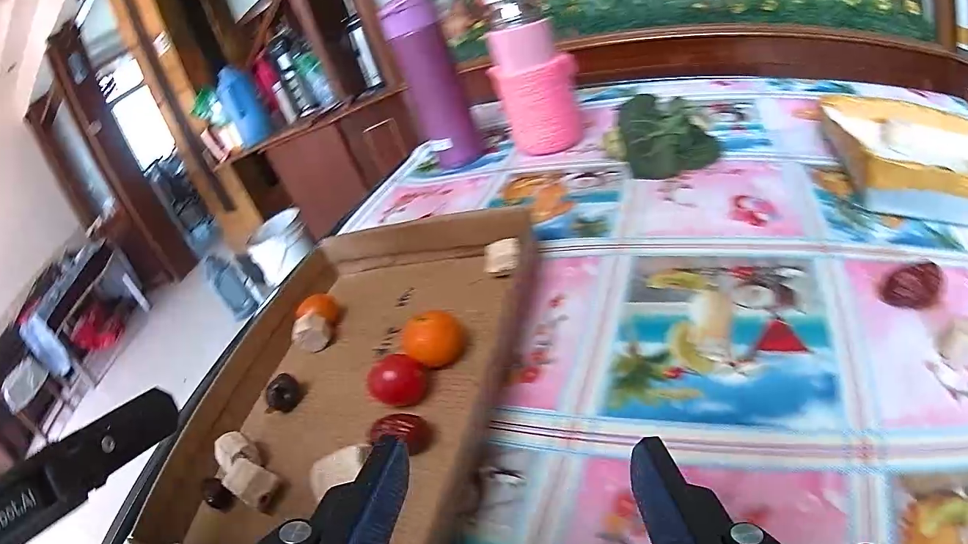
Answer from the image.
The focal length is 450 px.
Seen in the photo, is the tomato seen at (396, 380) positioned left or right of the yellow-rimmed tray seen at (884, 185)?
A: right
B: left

B: left

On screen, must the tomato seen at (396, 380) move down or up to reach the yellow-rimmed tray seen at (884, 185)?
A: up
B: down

A: up

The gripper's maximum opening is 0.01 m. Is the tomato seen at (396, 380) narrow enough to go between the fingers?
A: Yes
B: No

B: No

